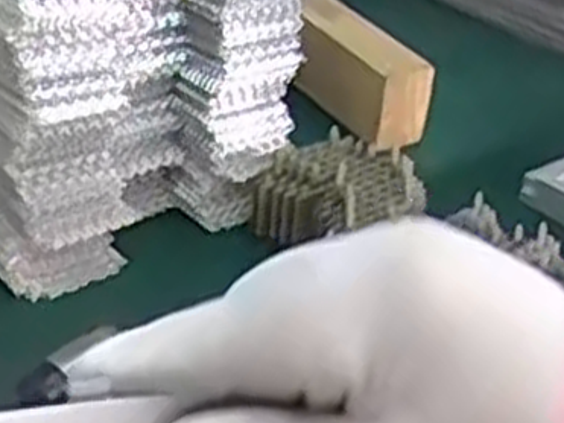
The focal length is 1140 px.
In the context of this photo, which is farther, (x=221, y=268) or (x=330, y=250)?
(x=221, y=268)

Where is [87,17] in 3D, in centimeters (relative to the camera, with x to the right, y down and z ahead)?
(-10.6, -10.6, 62.1)

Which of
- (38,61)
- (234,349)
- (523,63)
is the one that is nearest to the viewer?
(234,349)

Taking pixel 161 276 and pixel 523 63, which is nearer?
pixel 161 276

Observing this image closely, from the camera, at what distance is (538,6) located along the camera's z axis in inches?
41.71

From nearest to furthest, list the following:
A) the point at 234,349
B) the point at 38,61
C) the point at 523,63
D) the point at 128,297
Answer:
the point at 234,349 → the point at 38,61 → the point at 128,297 → the point at 523,63

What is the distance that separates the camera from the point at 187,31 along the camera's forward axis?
27.92 inches

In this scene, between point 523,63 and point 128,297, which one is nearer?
point 128,297

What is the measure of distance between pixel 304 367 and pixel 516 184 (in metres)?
0.59

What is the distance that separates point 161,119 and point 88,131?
98 millimetres

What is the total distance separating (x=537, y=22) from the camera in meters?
1.07

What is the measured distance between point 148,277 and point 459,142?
61.7 cm

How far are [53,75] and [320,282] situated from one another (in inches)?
15.51

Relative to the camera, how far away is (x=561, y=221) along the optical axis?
2.578ft

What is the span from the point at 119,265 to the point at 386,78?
25.1 cm

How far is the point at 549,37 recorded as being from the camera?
1.07 meters

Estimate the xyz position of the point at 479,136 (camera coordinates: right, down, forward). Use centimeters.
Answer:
(21.3, -8.1, 122.8)

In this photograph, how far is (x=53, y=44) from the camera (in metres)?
0.61

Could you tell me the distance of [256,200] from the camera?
2.423ft

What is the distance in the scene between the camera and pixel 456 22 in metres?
1.14

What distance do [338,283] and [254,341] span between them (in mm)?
22

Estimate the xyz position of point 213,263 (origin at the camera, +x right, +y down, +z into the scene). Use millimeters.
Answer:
(-43, 32, 723)

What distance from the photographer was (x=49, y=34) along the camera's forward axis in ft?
1.99
